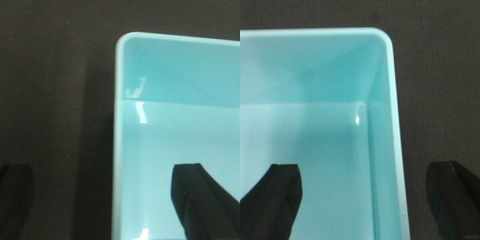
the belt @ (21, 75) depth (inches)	10
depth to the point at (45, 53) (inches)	11
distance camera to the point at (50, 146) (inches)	9
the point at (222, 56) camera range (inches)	8
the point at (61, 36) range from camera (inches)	11
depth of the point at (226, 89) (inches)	10
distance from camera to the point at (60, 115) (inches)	10
